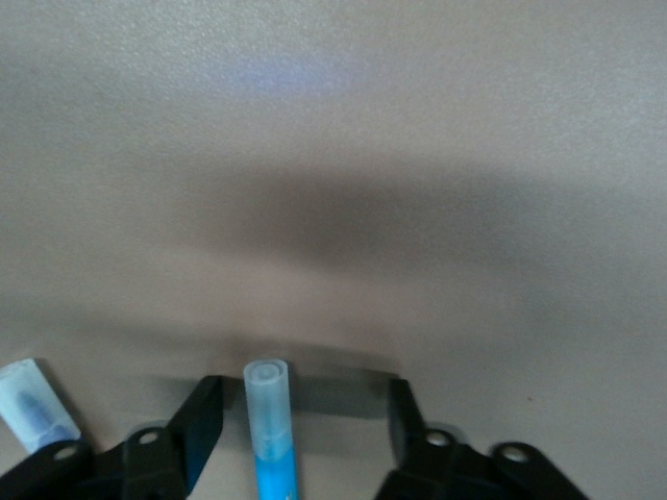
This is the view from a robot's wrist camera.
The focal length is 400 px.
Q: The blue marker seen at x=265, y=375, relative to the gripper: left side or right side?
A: Left.
